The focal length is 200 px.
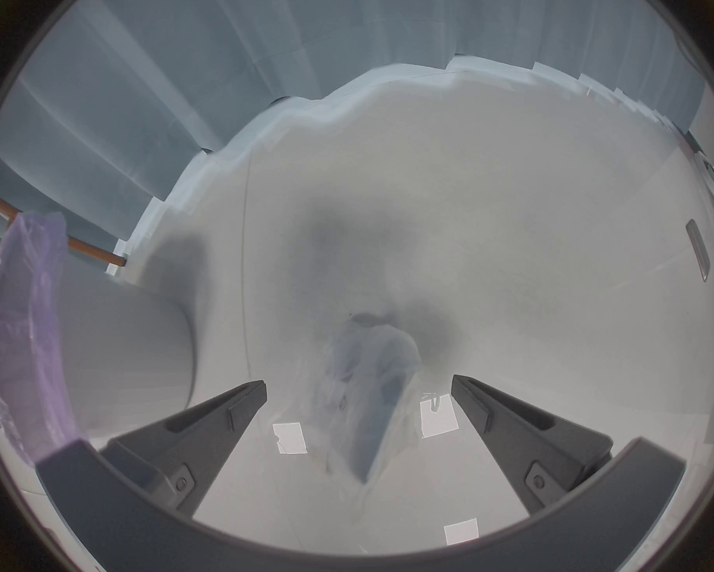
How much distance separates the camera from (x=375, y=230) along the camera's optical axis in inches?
7.56

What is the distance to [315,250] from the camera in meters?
0.198

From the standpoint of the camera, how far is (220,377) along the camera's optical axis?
186mm

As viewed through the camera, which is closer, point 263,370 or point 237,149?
point 263,370

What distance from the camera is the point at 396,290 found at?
0.173m

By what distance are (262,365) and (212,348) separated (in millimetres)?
81

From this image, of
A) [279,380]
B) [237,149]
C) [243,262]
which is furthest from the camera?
[237,149]

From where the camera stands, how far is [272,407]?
0.534 ft

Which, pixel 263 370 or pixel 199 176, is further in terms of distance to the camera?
pixel 199 176

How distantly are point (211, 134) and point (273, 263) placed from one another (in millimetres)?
278

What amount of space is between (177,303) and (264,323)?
0.590 feet

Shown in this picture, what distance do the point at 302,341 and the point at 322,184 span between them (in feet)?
0.573

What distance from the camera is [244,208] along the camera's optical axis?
25.1 cm

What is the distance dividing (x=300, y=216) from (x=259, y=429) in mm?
224

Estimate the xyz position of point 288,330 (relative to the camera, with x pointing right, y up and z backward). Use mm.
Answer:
(-64, -41, -181)

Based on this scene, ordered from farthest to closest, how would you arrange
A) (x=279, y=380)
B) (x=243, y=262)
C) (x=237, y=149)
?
1. (x=237, y=149)
2. (x=243, y=262)
3. (x=279, y=380)

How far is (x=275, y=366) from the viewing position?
6.84 inches

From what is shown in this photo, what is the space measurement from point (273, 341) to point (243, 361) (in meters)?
0.045

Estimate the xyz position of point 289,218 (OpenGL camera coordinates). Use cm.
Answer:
(-7.8, 7.7, -22.0)

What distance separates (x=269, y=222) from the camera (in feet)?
0.751

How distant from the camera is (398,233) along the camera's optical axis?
0.618 ft

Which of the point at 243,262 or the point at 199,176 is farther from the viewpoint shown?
the point at 199,176

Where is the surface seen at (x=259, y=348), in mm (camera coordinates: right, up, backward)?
(-97, -61, -185)
